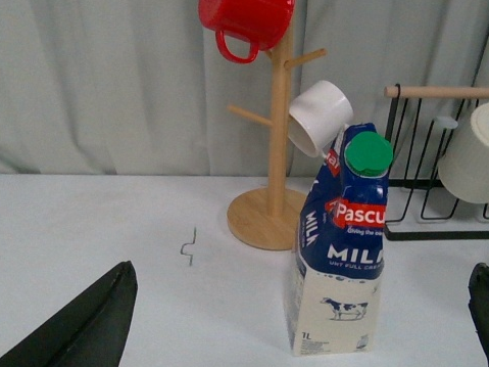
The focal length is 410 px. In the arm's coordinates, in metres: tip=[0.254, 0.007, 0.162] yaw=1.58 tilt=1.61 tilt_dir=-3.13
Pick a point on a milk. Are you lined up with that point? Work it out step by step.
Milk: at (341, 234)
Where the gripper would land if lowered straight down: below the image
Gap right in the image ≈ 0.052 m
Gap up in the image ≈ 0.152 m
Image right, in the arm's axes = (cos(yaw), sin(yaw)) = (cos(1.58), sin(1.58)) = (-0.009, 1.000)
Image up, in the arm's axes = (-sin(yaw), cos(yaw)) = (-1.000, -0.009)
Move = gap right × image right + gap up × image up = 0.052 × (-0.009, 1.000) + 0.152 × (-1.000, -0.009) = (-0.152, 0.051) m
Target = tip + move = (0.254, 0.007) + (-0.152, 0.051) = (0.102, 0.058) m
Distance to move = √((-0.152)² + 0.051²) = 0.160 m
Lined up (within 0.02 m)? 0.160 ≥ 0.02, so no
